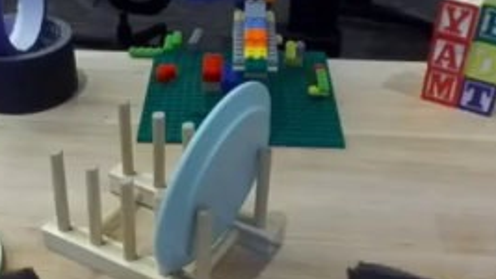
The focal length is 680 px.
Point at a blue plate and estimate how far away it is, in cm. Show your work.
Pixel: (212, 179)
Opposite edges: (167, 270), (260, 84)
Span in pixels = √((260 − 167)² + (270 − 84)²) = 208 px
Actual span ≈ 11.0 cm
Depth = focal length × actual span ÷ span in pixels = 680 × 11.0 ÷ 208 = 36.0 cm
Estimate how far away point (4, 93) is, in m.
0.546
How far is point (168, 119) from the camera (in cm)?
54.6
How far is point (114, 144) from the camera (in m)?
0.523
